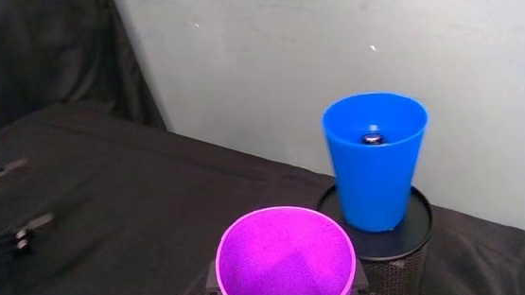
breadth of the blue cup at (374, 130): 5 centimeters.
